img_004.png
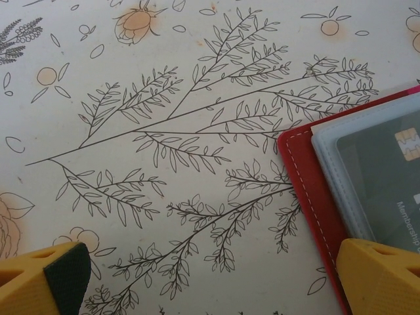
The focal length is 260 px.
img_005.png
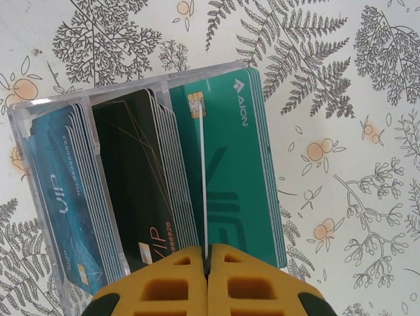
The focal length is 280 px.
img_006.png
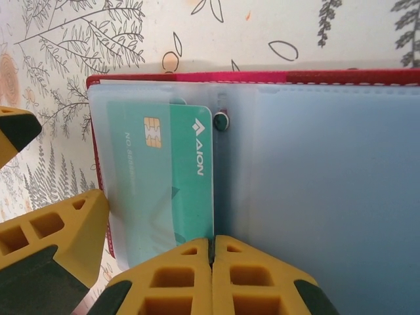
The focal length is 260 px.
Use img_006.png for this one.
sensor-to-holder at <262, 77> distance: 3.1 inches.
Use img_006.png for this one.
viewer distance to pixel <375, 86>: 2.4 inches.
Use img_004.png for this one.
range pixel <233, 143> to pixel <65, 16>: 4.1 inches.
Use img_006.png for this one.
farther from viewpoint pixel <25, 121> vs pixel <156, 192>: Pixel <25, 121>.
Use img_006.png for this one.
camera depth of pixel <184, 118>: 3.2 inches.
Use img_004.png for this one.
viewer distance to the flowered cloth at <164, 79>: 4.6 inches.
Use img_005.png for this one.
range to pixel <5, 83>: 6.1 inches.
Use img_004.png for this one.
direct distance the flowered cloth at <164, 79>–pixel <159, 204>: 2.2 inches.
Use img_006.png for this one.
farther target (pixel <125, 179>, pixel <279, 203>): Pixel <125, 179>.
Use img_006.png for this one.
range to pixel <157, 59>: 4.2 inches.
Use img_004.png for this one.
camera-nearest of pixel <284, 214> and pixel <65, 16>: Pixel <284, 214>.
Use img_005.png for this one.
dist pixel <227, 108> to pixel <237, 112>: 0.2 inches.
